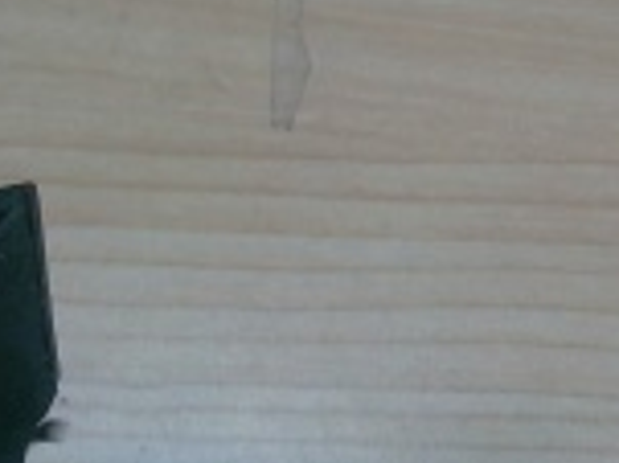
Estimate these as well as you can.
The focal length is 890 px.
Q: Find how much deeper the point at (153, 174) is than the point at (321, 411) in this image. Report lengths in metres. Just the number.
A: 0.036
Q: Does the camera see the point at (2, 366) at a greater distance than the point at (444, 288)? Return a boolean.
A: false
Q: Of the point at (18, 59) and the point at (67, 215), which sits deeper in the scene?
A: point at (18, 59)
